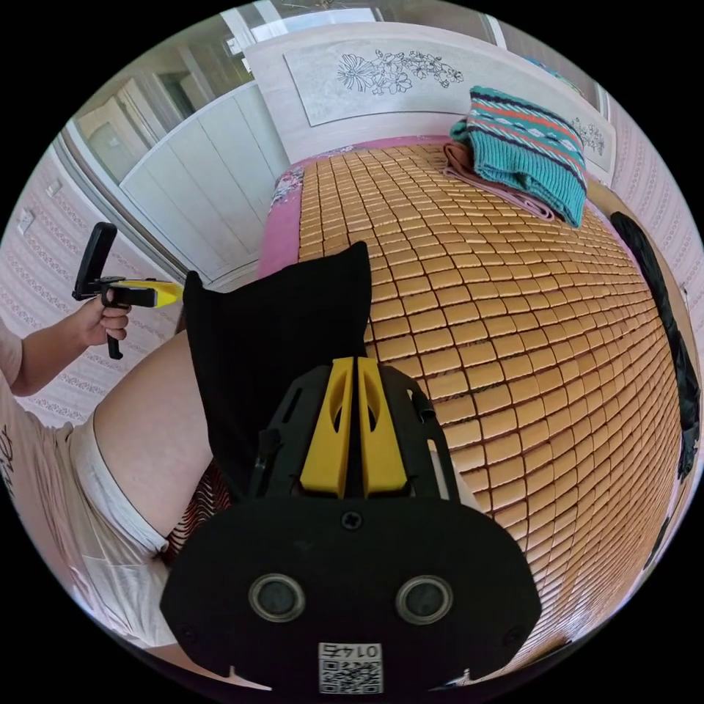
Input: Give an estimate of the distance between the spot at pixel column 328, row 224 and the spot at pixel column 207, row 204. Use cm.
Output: 74.2 centimeters
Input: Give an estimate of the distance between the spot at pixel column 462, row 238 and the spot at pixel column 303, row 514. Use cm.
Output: 27.3 centimeters
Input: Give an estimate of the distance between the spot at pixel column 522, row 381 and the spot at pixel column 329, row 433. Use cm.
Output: 16.0 centimeters
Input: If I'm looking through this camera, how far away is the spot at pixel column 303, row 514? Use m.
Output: 0.045 meters
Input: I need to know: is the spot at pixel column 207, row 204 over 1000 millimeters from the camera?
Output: No
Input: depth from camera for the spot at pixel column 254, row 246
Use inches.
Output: 31.3 inches
